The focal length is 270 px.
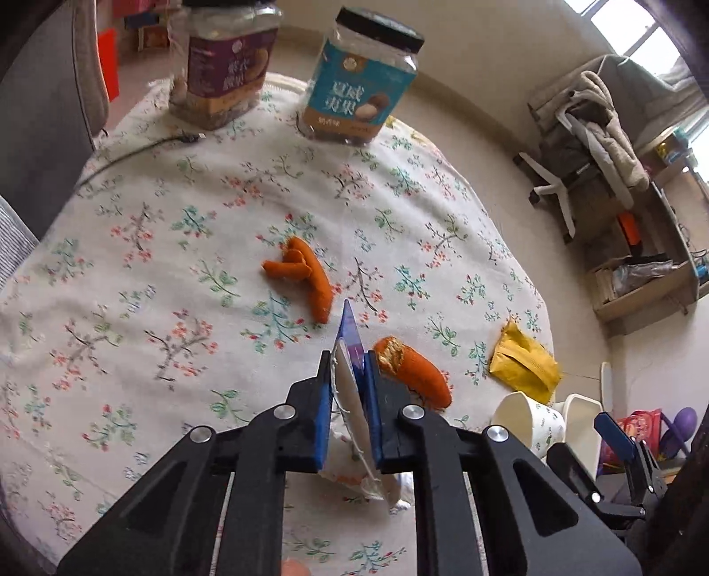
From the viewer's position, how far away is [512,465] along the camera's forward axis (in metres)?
0.049

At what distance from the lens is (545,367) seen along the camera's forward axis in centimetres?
25.3

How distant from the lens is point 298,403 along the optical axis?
0.269 ft

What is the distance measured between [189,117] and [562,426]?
517 millimetres

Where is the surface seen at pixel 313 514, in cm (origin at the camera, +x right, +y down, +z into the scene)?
(-2.5, 15.8, 14.7)

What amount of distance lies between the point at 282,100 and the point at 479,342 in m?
0.372

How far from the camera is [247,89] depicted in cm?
22.2

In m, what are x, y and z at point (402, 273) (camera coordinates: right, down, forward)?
(0.049, -0.019, 0.251)

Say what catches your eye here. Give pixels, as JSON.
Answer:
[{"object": "flat blue snack wrapper", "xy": [350, 337]}]

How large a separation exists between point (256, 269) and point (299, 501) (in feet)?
0.576

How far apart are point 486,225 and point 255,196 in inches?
12.87

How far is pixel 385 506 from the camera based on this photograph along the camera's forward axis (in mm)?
165

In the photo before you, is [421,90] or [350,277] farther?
[421,90]

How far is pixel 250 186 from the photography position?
22.0cm

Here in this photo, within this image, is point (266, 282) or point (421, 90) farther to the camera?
point (421, 90)

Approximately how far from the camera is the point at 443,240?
289 mm

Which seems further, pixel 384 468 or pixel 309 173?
pixel 309 173

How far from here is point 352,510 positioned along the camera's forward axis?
0.516 ft
